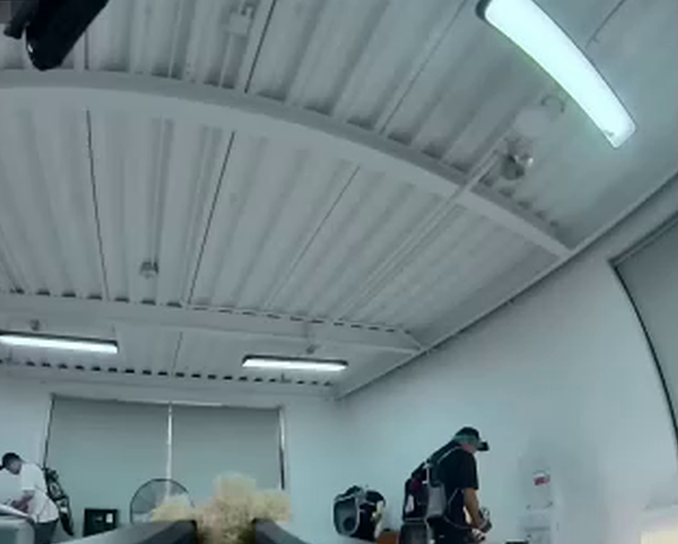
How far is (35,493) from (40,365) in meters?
1.800

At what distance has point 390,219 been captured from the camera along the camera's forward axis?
2.331 meters

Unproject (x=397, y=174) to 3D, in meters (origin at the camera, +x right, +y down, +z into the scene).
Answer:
(0.306, -0.498, 1.774)

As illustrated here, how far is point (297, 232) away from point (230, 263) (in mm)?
547

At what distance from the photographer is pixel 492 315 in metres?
3.297

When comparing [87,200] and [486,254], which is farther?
[486,254]

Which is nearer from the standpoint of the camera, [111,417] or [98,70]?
[98,70]

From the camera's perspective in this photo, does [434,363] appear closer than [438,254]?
No

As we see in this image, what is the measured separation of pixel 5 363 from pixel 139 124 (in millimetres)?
3923

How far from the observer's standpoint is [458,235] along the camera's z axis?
258.1cm

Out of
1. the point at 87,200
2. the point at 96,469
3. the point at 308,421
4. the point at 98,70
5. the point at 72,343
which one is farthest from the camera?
the point at 308,421

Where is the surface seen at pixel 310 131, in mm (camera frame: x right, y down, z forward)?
(-101, -628, 1481)

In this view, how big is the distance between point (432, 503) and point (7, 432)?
470.5 centimetres

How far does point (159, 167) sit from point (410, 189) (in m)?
1.474

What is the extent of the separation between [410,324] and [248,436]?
2646 millimetres

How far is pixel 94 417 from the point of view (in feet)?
10.098

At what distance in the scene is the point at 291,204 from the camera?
2041 mm

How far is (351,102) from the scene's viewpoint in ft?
5.331

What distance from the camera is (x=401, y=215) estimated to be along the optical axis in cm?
231.6

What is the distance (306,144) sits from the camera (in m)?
1.524

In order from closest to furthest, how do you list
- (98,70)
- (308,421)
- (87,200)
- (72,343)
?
(98,70) → (87,200) → (72,343) → (308,421)

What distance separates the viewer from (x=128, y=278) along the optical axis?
85.19 inches

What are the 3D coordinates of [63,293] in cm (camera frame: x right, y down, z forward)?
(-220.6, 5.8, 205.4)
